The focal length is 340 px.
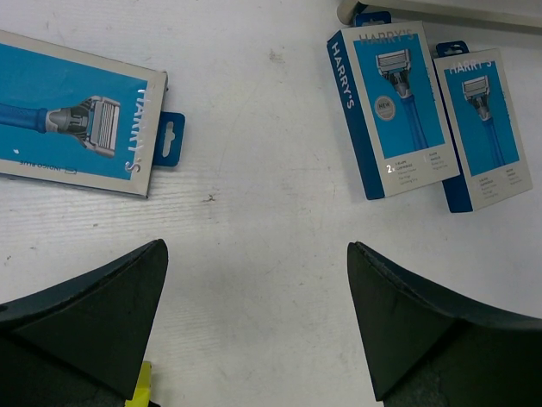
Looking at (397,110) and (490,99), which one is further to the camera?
(490,99)

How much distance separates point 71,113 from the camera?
276mm

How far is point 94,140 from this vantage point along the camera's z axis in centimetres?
28.0

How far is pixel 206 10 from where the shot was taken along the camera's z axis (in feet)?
1.155

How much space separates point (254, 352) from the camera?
1.123 feet

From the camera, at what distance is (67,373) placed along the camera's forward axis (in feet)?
0.246

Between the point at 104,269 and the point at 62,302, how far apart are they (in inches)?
1.04

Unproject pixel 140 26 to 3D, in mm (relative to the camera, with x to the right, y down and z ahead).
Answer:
(-127, -173, 330)

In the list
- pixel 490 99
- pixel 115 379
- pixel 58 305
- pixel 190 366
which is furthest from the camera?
pixel 490 99

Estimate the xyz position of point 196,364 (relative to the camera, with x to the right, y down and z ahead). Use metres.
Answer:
(-0.073, 0.155, 0.323)

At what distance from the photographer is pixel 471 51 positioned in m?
0.466

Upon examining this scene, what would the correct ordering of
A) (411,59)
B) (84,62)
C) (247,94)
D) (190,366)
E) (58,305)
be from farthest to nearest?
(411,59) → (247,94) → (190,366) → (84,62) → (58,305)

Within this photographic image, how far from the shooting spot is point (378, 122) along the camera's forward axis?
14.56 inches

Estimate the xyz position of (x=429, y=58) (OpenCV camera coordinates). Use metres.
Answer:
(0.186, -0.170, 0.397)

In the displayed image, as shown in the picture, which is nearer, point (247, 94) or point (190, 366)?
point (190, 366)

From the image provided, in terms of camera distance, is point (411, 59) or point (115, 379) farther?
point (411, 59)

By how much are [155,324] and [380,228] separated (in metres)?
0.267

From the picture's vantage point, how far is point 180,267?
326mm

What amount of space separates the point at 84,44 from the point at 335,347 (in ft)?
1.304

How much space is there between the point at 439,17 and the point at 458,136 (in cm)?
17.3

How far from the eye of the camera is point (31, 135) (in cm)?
26.5

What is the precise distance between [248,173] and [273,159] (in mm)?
32

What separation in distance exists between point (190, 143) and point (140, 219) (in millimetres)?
88
